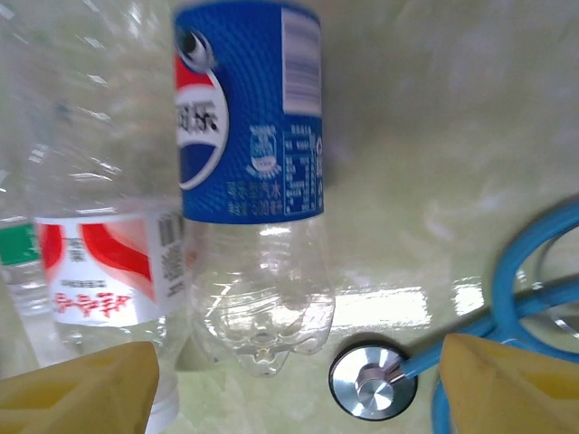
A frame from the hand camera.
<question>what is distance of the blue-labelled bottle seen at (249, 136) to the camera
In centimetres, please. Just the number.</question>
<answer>12.3</answer>
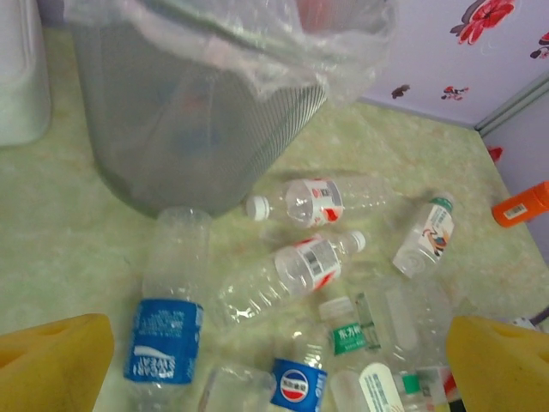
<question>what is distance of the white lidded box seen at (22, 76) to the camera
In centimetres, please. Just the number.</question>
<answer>32.5</answer>
